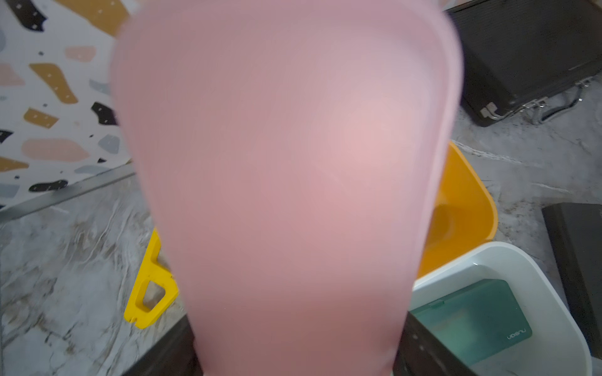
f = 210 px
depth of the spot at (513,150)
Approx. 37.0 centimetres

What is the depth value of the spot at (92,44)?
Approx. 22.2 centimetres

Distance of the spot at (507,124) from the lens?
Approx. 38.5 centimetres

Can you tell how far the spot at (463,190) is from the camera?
Approx. 30.3 centimetres

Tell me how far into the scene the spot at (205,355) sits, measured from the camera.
Approx. 8.0 centimetres

